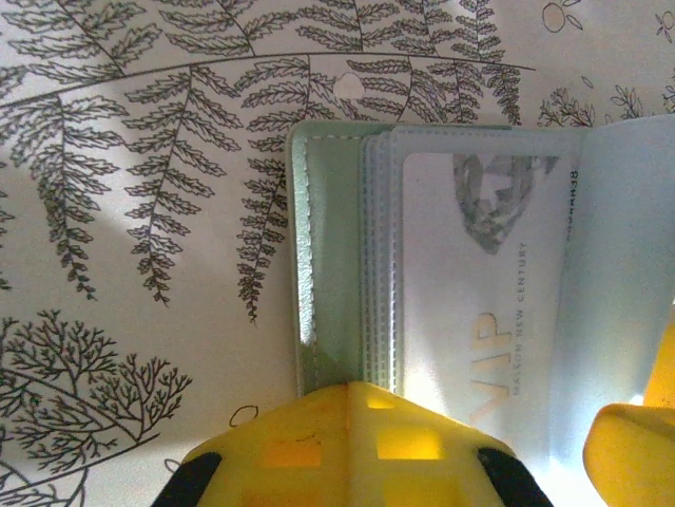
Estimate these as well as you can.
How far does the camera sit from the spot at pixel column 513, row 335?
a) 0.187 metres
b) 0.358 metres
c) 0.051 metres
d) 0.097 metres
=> d)
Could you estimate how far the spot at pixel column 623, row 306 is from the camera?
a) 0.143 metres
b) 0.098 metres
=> b)
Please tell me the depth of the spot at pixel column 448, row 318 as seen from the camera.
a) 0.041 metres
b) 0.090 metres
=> b)
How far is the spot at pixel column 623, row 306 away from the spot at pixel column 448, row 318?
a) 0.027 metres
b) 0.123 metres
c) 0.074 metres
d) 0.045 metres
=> d)
